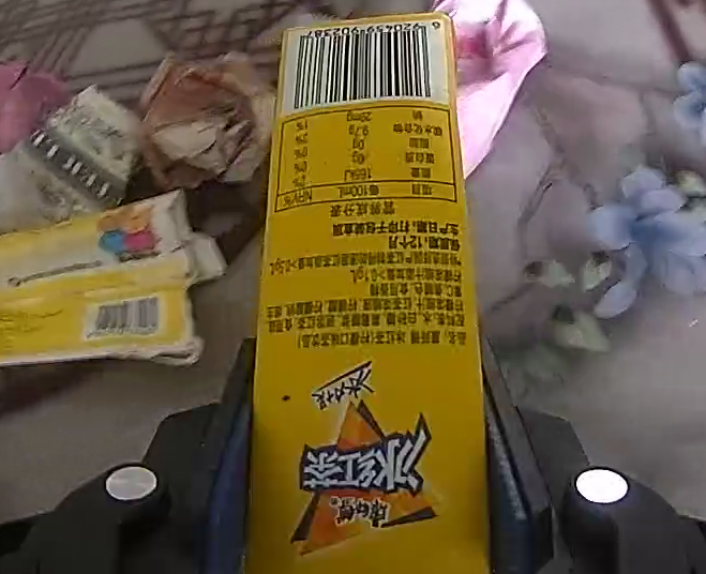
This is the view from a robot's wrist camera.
Prompt: I need the actual distance from pixel (486,446) to the table at pixel (588,120), not the on-screen one.
Response: The 3D distance between pixel (486,446) and the table at pixel (588,120) comes to 0.23 m.

Prompt: I need the actual distance from pixel (257,452) to pixel (543,359), not the on-screen one.
Response: The 3D distance between pixel (257,452) and pixel (543,359) comes to 0.15 m.

Prompt: I need the actual distance from the tall yellow drink carton at pixel (367,335) to pixel (144,217), not the on-screen one.
Response: The 3D distance between the tall yellow drink carton at pixel (367,335) and pixel (144,217) comes to 0.15 m.

Prompt: I need the actual distance from pixel (397,133) to pixel (124,455), not the on-screen one.
Response: The 3D distance between pixel (397,133) and pixel (124,455) comes to 0.18 m.

